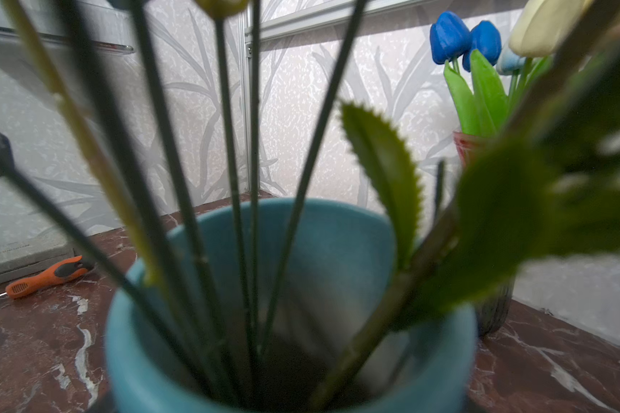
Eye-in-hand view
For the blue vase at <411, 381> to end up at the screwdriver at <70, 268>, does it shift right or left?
Left
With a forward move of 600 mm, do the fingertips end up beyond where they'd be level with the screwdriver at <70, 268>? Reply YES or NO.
YES
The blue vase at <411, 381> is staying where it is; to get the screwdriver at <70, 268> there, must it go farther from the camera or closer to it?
Closer
